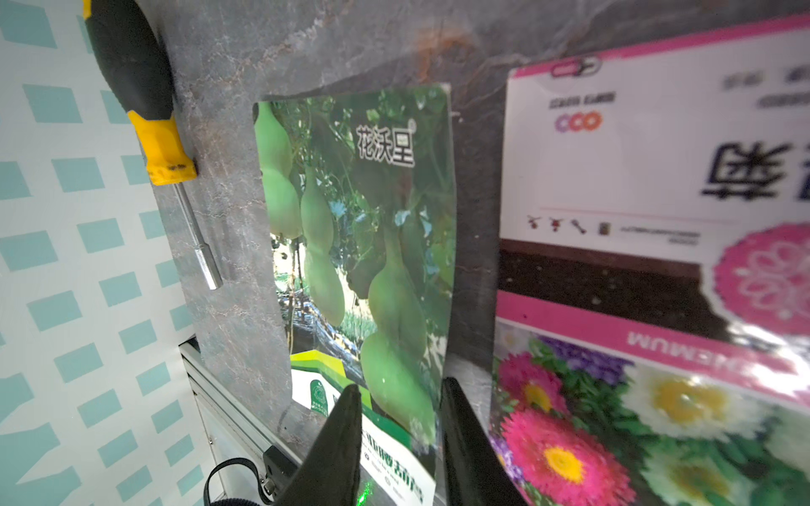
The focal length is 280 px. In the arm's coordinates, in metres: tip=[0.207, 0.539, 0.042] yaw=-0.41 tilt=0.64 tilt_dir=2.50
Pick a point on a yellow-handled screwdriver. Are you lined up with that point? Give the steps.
Yellow-handled screwdriver: at (130, 57)
Where the gripper would land if lowered straight down: (438, 361)
Gap right in the picture ≈ -0.191 m
Gap up in the picture ≈ 0.122 m
Picture right, in the arm's axes = (cos(yaw), sin(yaw)) = (cos(-0.41), sin(-0.41)) = (0.917, -0.399)
Picture up, in the arm's axes = (-sin(yaw), cos(yaw)) = (0.399, 0.917)
Move = gap right × picture right + gap up × picture up = -0.191 × (0.917, -0.399) + 0.122 × (0.399, 0.917) = (-0.126, 0.188) m
Goal = tip + move = (0.207, 0.539) + (-0.126, 0.188) = (0.081, 0.727) m
Distance to move = √((-0.126)² + 0.188²) = 0.226 m
Lined up (within 0.02 m)? 0.226 ≥ 0.02, so no
